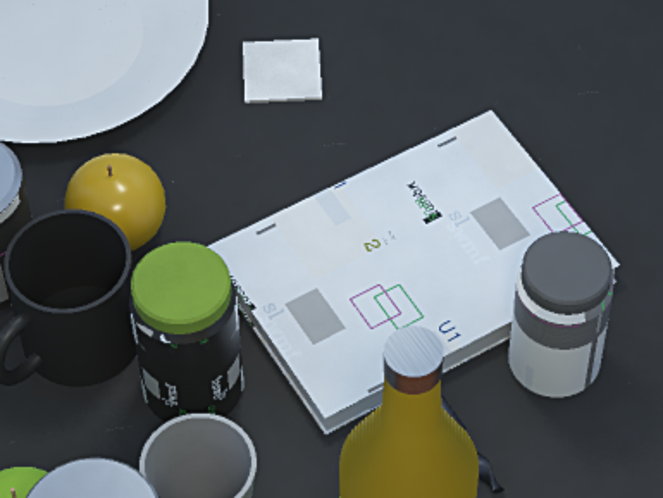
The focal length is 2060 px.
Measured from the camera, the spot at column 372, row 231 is 1.4 meters away.
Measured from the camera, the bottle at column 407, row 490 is 1.1 meters away.
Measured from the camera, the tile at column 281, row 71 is 1.5 meters away.
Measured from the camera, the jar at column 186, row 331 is 1.3 meters away.
